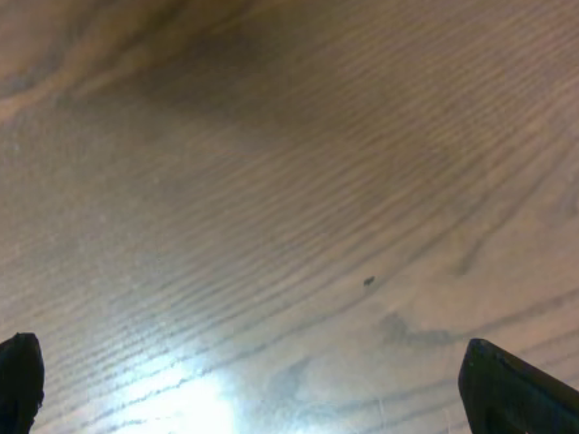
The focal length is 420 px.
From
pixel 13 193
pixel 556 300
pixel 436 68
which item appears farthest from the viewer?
pixel 556 300

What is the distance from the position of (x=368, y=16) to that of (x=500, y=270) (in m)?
0.161

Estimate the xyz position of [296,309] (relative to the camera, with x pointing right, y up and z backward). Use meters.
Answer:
(0.003, -0.051, -0.235)

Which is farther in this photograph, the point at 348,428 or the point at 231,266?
the point at 348,428

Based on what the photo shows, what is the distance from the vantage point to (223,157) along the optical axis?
22.1 cm

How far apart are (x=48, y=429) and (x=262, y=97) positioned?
0.212 metres

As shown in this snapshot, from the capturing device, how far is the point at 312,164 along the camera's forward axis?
0.230 metres

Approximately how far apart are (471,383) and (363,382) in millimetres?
161

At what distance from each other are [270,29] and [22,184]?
0.151 meters

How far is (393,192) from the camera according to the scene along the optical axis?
239 mm

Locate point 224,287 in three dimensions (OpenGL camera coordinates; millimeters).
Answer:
(-35, -38, -227)

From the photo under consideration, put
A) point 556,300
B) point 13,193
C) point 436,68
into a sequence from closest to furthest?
point 13,193, point 436,68, point 556,300

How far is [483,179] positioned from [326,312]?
116 mm

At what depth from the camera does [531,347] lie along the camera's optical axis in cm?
26.3

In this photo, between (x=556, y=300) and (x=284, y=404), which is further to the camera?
(x=556, y=300)

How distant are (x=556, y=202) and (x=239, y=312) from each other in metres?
0.193

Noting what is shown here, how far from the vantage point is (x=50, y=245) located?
0.208m

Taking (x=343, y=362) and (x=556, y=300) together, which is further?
(x=556, y=300)

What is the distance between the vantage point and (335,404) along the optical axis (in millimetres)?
244

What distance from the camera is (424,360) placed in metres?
0.252

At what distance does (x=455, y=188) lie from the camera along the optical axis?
246mm

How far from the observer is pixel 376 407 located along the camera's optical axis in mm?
249

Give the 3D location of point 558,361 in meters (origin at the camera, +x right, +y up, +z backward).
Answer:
(0.160, -0.087, -0.267)
